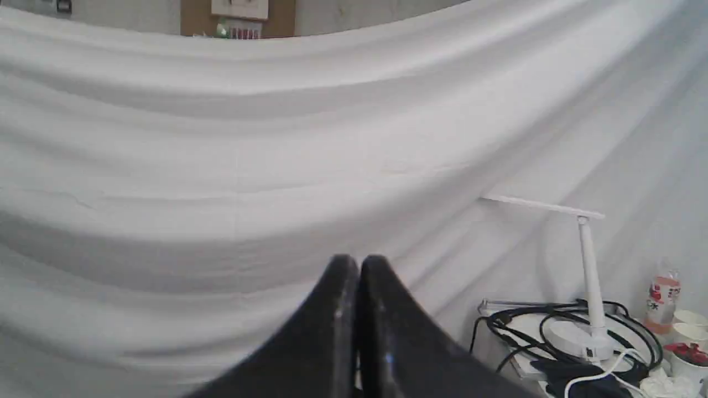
Query: Would you say the spot at pixel [167, 335] sits under 0.6 meters away from the camera?
Result: No
Query: Would you say the spot at pixel [541, 176] sits under 0.9 meters away from the camera?
Result: No
Query: Would you say the spot at pixel [638, 209] sits under 2 meters away from the camera?
Result: Yes
